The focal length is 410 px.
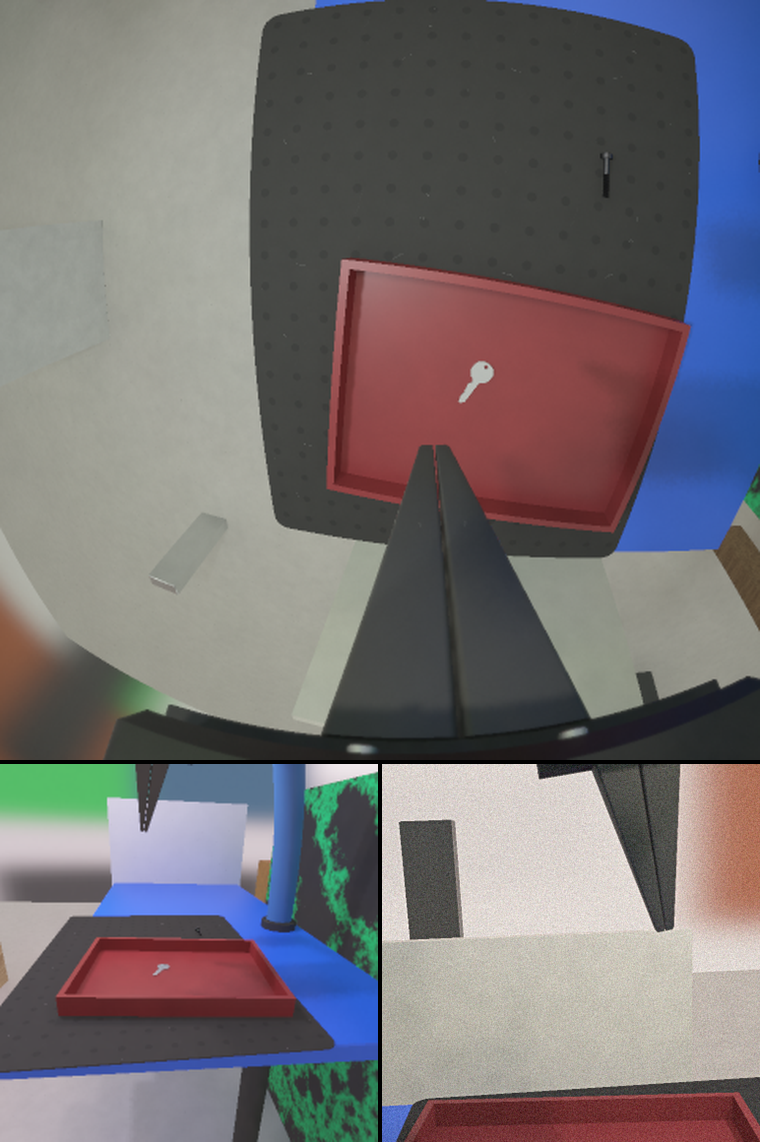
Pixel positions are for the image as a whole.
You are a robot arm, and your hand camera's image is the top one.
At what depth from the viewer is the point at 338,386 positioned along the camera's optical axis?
374mm

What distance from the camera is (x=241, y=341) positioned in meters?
1.467

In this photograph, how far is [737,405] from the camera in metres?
0.324

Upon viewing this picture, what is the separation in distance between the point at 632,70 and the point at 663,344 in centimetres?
26.5

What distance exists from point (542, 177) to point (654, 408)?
23.9cm

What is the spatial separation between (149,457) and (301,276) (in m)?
1.849

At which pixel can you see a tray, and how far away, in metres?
(513,426), 0.380 metres

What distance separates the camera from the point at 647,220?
0.291m

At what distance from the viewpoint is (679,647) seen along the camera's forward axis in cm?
162.4

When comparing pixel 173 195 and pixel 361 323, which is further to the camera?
pixel 173 195

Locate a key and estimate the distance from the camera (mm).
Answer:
(477,377), 368 mm

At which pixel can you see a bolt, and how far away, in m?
(605, 171), 0.279 m

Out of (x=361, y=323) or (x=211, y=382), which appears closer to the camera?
(x=361, y=323)

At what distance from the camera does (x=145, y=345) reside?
1.576 meters

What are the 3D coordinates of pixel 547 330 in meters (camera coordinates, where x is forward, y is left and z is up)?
(0.343, -0.149, 0.045)

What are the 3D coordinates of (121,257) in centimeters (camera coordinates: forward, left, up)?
(145.9, 112.0, 52.0)

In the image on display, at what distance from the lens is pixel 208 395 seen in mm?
1584

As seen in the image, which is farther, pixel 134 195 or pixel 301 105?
pixel 134 195

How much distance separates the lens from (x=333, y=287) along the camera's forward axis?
0.373 metres

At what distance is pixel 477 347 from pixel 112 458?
2.219 meters
